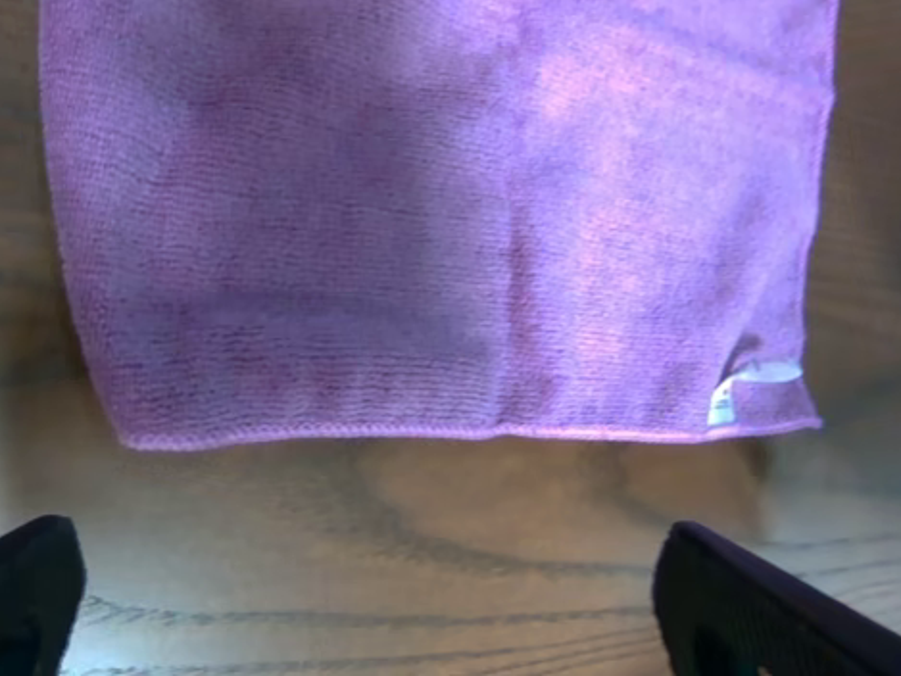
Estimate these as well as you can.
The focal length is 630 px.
Which one's nearer to the gripper jaws — the small white label seen at (765, 371) or the purple cloth seen at (437, 198)?
Looks like the purple cloth.
